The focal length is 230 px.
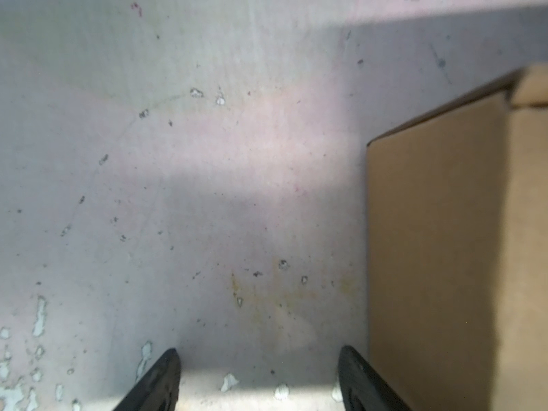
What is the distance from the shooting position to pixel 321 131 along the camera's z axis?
0.09 m

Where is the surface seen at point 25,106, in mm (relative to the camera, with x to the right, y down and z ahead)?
(-94, -35, 84)

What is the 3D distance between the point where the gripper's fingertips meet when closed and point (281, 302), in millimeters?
23

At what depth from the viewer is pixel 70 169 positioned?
8.6 cm

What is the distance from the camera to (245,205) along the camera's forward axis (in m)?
0.09

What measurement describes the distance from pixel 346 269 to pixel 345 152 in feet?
0.14

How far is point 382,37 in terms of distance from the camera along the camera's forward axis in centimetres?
9.5

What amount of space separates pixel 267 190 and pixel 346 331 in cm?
6.5

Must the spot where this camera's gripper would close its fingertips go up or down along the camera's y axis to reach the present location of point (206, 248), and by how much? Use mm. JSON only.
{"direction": "up", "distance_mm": 41}

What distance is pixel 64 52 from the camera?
8.5 centimetres

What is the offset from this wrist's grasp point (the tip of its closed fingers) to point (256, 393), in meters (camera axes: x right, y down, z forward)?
(0.000, 0.019, 0.006)

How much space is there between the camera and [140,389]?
0.214ft

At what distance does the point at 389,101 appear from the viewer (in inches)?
3.80

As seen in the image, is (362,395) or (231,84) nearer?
(362,395)

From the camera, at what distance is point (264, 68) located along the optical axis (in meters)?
0.09

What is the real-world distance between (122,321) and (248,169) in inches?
3.09

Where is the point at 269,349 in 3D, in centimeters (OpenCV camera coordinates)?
(-0.2, 5.8, 9.5)

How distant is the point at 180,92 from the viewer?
8.9 cm

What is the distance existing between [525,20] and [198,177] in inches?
5.33

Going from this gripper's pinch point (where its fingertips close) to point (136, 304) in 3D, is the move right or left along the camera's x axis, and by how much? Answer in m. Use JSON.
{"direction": "left", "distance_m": 0.050}

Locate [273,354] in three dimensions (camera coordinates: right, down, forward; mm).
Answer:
(0, 60, 95)

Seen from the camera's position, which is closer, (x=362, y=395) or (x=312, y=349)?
(x=362, y=395)

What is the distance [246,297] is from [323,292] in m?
0.03

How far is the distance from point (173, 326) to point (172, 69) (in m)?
0.10

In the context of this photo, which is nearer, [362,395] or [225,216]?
[362,395]
